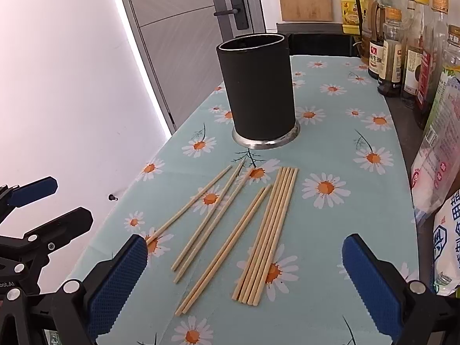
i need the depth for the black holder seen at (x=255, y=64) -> Approximately 29.8 centimetres.
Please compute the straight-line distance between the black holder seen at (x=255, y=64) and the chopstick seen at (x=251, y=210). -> Approximately 19.1 centimetres.
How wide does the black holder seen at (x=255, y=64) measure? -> Approximately 10.0 centimetres.
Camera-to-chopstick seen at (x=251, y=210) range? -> Approximately 29.4 centimetres.
